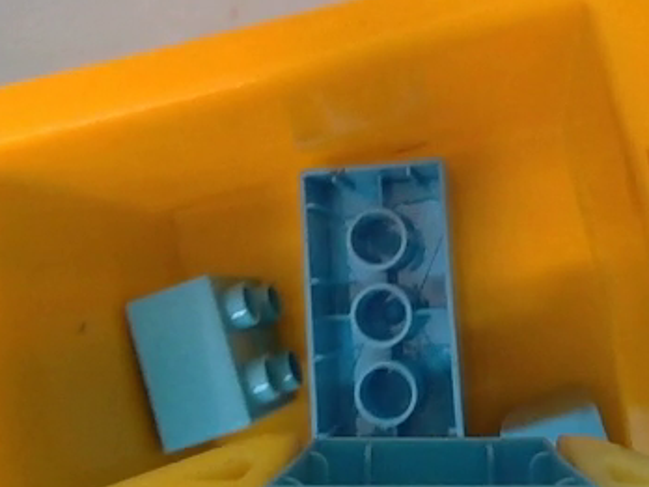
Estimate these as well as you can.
Operator: To push the upturned long blue brick @ [379, 303] away from the smaller blue brick @ [209, 359], should I put my hand on the right or left side of the upturned long blue brick @ [379, 303], as seen from the camera?
Robot: left
Operator: To get the smaller blue brick @ [209, 359] out of the picture by the longest sideways route, do I slide it right or left?
Robot: right
